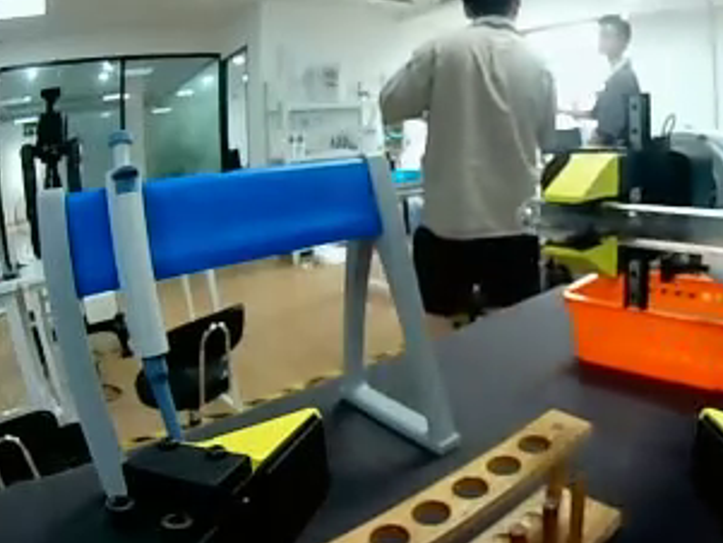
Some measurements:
Depth comparison between the spot at <568, 32> and the spot at <683, 42>: which is farther?
That's the spot at <568, 32>.
Depth comparison between the spot at <260, 130> and the spot at <222, 58>: which is farther?
That's the spot at <222, 58>.
Depth comparison between the spot at <147, 118> and the spot at <97, 282>: which is farther?
That's the spot at <147, 118>.
camera to the spot at <308, 212> distance pls
Somewhere near 0.41 m.
Length of the straight line joining the spot at <222, 58> and the spot at <308, 212>?
I'd say 6.07 m.
